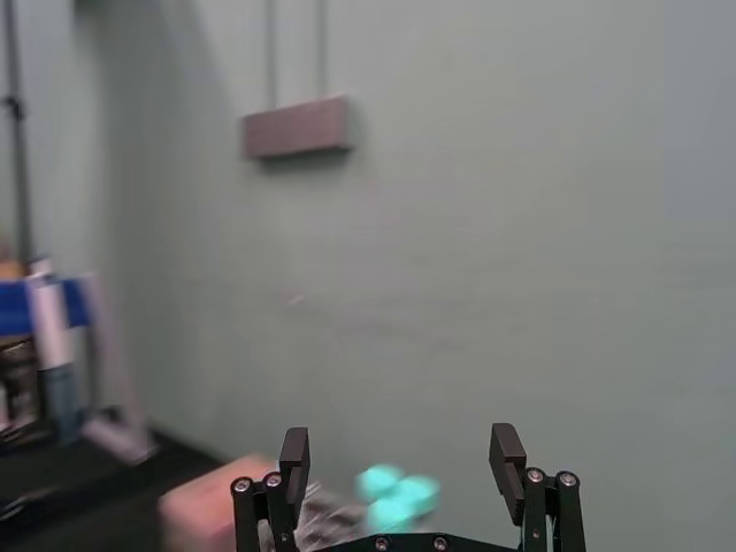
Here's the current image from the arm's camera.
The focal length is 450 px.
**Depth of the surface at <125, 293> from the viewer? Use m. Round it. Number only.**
1.34

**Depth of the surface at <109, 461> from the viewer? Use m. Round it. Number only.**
0.64

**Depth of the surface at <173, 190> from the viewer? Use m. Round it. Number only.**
1.15

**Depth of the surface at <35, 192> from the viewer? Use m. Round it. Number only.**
1.65

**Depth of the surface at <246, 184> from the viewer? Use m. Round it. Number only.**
0.99

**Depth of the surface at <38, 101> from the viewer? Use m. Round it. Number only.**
1.56

